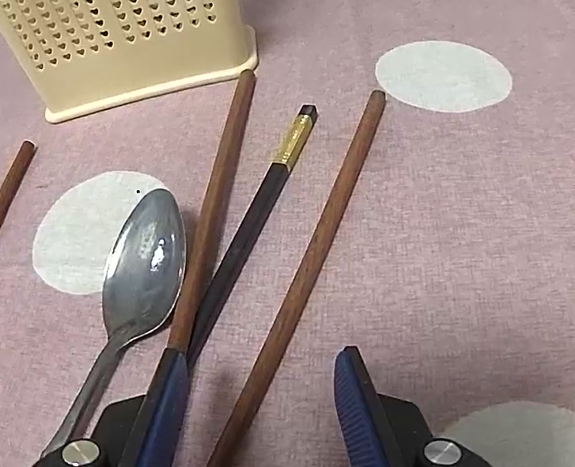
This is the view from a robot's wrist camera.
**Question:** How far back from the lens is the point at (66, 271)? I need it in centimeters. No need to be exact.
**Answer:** I'd say 19 cm.

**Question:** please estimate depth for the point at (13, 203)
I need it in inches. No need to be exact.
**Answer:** Estimated at 9 in.

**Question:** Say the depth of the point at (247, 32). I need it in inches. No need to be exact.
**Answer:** Estimated at 10 in.

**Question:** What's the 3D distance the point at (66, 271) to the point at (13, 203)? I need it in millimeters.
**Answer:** Best guess: 70 mm.

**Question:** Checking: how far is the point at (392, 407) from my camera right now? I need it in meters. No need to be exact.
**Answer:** About 0.09 m.

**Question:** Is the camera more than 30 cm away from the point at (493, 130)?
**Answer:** no

